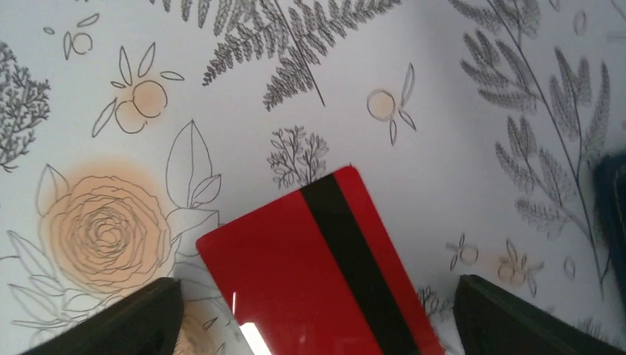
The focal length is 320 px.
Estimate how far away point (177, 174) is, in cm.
9.4
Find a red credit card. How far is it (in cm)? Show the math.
Position in the image: (303, 262)
Edge pixels: (254, 327), (398, 258)
Span in the image = √((398 − 254)² + (327 − 258)²) = 160 px
Actual span ≈ 4.9 cm
Depth = focal length × actual span / span in the image = 320 × 4.9 / 160 = 9.8 cm
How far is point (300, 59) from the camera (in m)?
0.09
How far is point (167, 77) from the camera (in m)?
0.09
